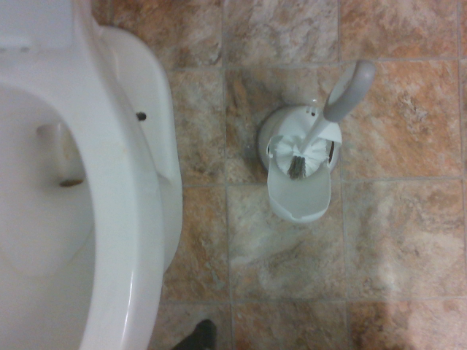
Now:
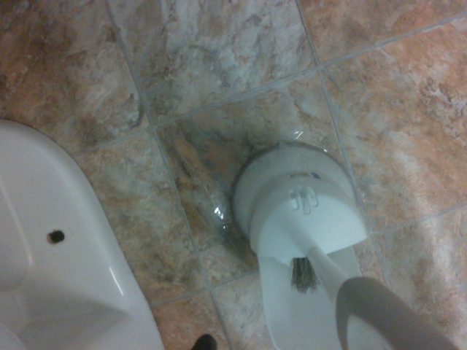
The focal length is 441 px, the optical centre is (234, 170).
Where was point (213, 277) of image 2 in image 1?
[230, 178]
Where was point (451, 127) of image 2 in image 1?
[411, 127]
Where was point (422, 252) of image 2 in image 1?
[371, 202]
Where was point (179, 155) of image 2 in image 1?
[234, 92]
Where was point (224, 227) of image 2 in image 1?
[248, 147]
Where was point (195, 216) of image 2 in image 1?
[232, 134]
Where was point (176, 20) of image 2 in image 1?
[261, 5]
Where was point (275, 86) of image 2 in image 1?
[309, 66]
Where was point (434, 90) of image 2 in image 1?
[407, 99]
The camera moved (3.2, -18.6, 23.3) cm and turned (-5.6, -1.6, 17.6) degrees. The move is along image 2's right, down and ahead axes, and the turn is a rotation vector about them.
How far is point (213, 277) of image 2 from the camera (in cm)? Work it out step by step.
Match in image 1: (230, 178)
Lens distortion: small
Without the rotation = (230, 178) rotated by (5.6, 1.6, -17.6) degrees = (238, 134)
Parallax in y = 134 − 277 = -143 px
Pixels from centre = 134 − 170 = -36 px
Depth = (focal length × move down − pixels from centre × move ahead) ÷ parallax = (441 × (-18.6) − (-36) × 23.3) ÷ (-143) = (-8202.6 − (-838.8)) ÷ (-143) = -7363.8 ÷ (-143) = 51.5 cm
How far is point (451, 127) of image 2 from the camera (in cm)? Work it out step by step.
Match in image 1: (411, 127)
Lens distortion: small
Without the rotation = (411, 127) rotated by (5.6, 1.6, -17.6) degrees = (400, 27)
Parallax in y = 27 − 127 = -100 px
Pixels from centre = 27 − 170 = -143 px
Depth = (focal length × move down − pixels from centre × move ahead) ÷ parallax = (441 × (-18.6) − (-143) × 23.3) ÷ (-100) = (-8202.6 − (-3331.9)) ÷ (-100) = -4870.7 ÷ (-100) = 48.7 cm
